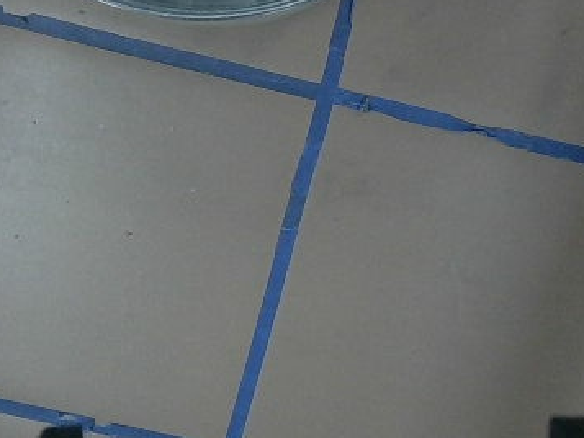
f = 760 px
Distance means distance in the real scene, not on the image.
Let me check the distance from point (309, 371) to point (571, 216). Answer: The segment joining point (309, 371) and point (571, 216) has a length of 18.6 centimetres.
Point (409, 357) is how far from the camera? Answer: From where the picture was taken, point (409, 357) is about 48.7 centimetres away.
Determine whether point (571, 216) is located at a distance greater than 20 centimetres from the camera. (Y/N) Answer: Y
